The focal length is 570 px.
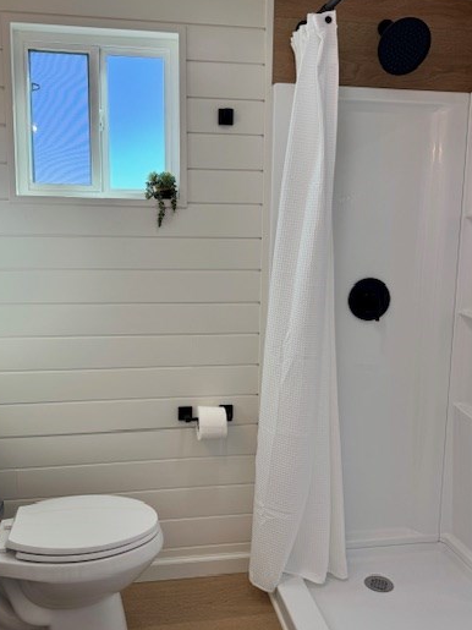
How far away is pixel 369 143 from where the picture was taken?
234 cm

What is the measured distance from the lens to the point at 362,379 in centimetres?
246

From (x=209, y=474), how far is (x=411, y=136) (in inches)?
64.2

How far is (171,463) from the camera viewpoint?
92.5 inches

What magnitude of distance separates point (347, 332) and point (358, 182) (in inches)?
24.3

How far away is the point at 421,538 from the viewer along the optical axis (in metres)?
2.58

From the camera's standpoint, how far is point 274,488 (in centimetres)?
213

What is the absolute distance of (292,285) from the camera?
2068mm

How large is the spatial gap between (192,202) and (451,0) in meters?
1.30

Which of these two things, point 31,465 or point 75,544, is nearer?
point 75,544

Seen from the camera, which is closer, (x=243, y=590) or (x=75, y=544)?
(x=75, y=544)

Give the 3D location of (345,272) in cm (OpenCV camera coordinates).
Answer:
(45, -18, 238)

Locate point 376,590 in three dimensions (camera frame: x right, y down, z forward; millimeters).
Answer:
(548, 1078, 2244)

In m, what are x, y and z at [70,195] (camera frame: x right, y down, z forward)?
(-0.65, -0.47, 2.21)

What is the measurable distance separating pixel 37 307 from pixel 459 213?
1.76 metres

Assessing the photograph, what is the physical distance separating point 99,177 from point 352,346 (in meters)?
1.25

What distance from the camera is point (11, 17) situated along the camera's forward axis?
199cm

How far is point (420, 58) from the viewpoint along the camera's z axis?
2.16 m

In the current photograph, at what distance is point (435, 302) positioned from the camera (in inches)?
96.8

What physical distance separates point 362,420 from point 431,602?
0.73 meters

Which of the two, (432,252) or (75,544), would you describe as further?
(432,252)
